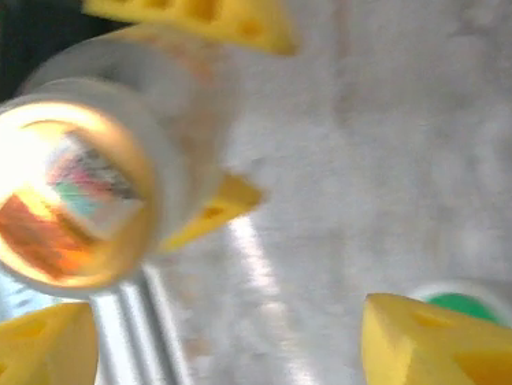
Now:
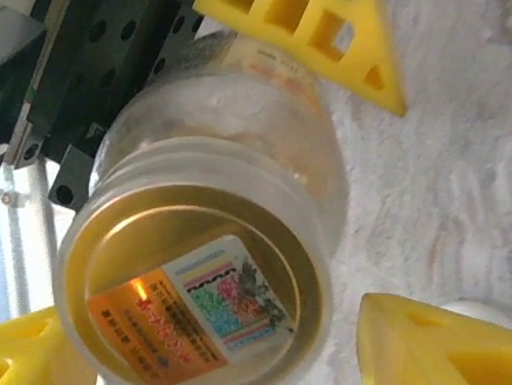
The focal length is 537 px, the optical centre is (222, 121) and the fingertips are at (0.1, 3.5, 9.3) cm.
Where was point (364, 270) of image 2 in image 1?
[372, 268]
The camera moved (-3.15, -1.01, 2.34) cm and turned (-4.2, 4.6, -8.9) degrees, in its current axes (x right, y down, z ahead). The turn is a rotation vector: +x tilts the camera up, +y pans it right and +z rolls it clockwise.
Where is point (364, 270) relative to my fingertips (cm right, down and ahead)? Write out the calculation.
In image 1: (372, 268)
Lens distortion: small
Without the rotation = (372, 268) rotated by (4.2, -4.6, 8.9) degrees = (304, 242)
Shift in x = 304 - 364 = -60 px
Pixels from centre = 304 - 222 = 82 px
Depth = (focal length · move right - pixels from centre · move ahead) / shift = (537 · (-3.15) - 82 · 2.34) / (-60) = (-1691.55 - 191.88) / (-60) = -1883.43 / (-60) = 31.4 cm
Right of the camera ≈ 8.4 cm
Down from the camera ≈ 8.8 cm
From the fingertips = (right, down, depth) - fingertips = (8.4, 8.8, 31.4) - (0.1, 3.5, 9.3) = (8.3, 5.3, 22.1) cm
If I closed now, would that point be between the fingertips? no
